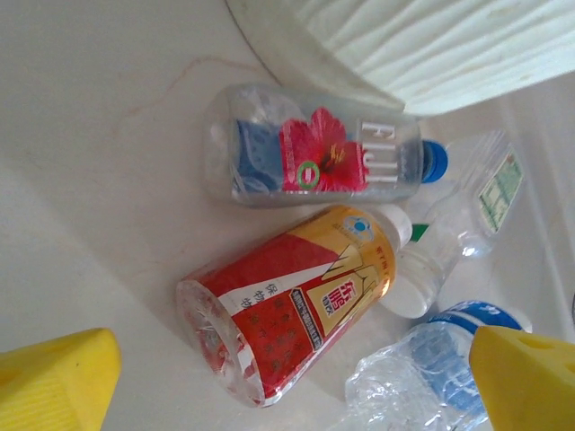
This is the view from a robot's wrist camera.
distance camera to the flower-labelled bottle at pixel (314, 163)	0.162 m
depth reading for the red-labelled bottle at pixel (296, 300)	0.138 m
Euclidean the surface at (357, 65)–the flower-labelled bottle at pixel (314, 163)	0.064 m
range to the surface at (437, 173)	0.237 m
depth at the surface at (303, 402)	0.198 m
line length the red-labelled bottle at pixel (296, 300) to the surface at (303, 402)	0.094 m
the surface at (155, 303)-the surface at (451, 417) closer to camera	The surface at (155, 303)
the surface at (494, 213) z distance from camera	0.235 m
